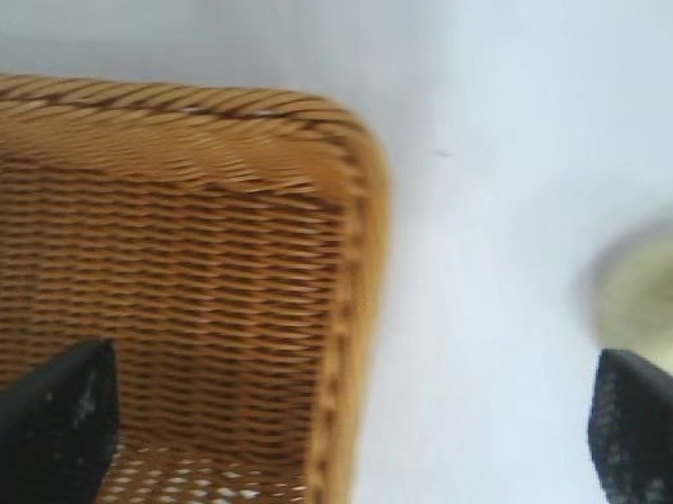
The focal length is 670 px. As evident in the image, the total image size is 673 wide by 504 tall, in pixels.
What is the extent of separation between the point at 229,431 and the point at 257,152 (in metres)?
0.14

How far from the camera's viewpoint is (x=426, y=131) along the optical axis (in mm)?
290

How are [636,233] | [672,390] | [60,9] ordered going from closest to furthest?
1. [672,390]
2. [636,233]
3. [60,9]

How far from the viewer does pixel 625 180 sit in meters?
0.26

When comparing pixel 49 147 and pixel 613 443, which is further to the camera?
pixel 49 147

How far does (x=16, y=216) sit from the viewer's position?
0.35 meters

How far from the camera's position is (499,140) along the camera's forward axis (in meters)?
0.28

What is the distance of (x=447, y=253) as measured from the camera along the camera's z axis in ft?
0.94

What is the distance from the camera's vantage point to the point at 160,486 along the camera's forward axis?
11.89 inches

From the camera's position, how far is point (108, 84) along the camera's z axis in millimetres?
240

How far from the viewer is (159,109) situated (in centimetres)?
23.3

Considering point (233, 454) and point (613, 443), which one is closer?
point (613, 443)

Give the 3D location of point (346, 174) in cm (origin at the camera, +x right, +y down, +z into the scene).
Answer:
(0.3, -2.4, 20.8)

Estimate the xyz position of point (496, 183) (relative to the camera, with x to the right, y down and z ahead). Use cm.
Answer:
(6.8, -2.9, 28.0)

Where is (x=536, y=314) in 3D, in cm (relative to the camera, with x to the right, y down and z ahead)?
(8.2, 2.6, 27.5)

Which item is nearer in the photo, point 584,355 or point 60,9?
point 584,355

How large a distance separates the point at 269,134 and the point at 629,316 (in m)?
0.16

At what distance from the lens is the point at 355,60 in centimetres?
30.0

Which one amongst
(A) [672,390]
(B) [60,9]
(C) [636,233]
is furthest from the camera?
(B) [60,9]

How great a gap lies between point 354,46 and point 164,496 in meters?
0.21

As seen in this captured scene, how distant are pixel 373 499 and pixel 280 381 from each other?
64 mm

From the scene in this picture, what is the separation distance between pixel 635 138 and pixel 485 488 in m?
0.15

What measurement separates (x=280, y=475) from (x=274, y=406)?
0.098 feet
